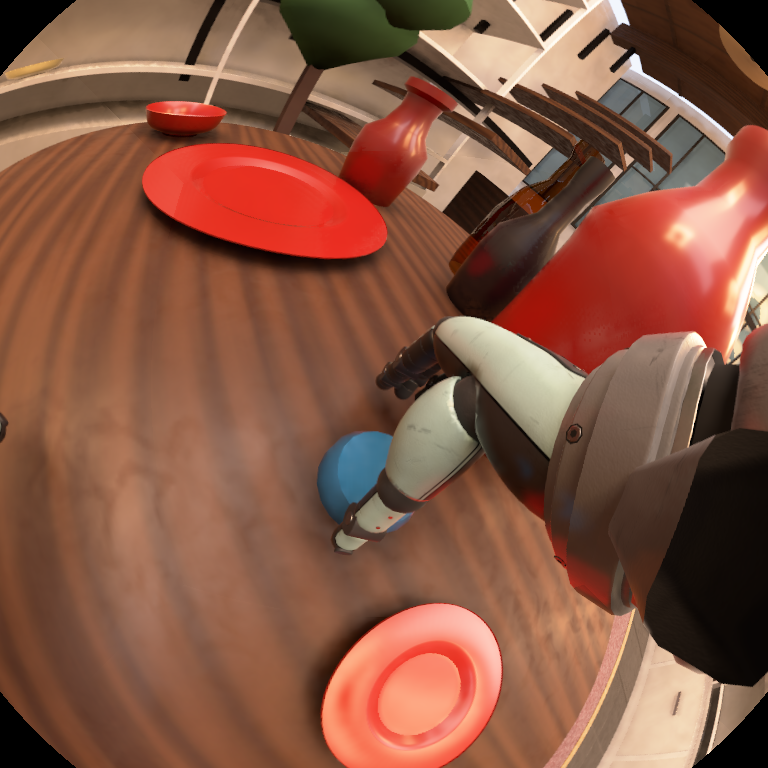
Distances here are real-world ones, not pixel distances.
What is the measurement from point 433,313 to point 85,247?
0.40 m

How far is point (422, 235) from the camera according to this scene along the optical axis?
52.6 cm

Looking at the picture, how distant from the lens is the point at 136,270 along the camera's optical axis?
17.1 centimetres

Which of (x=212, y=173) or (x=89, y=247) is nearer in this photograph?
(x=89, y=247)

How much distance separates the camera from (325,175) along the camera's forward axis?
0.43m

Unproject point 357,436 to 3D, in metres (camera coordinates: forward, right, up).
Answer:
(0.181, -0.016, -0.032)

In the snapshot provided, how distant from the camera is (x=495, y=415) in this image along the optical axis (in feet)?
0.24

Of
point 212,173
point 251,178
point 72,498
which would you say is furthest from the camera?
point 251,178

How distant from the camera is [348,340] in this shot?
25.6 centimetres

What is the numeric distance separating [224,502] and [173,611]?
0.07 meters

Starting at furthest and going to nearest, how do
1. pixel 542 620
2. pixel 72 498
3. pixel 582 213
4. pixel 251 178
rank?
1. pixel 582 213
2. pixel 251 178
3. pixel 542 620
4. pixel 72 498

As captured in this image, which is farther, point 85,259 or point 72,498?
point 85,259

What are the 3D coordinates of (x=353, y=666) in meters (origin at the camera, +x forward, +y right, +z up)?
(0.106, -0.016, -0.150)

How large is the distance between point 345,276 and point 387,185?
0.29 m

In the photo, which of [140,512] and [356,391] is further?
[356,391]

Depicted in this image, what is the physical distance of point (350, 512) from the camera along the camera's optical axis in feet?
0.43

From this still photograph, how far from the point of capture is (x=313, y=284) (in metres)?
0.27

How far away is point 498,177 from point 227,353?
4062 mm

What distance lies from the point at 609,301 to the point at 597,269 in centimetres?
2.5

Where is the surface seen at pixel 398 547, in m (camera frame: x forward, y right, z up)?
(0.175, 0.010, -0.108)

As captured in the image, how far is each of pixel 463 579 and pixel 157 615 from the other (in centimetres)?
20.0

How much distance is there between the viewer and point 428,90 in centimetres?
31.7

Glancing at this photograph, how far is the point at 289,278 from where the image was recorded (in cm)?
26.0
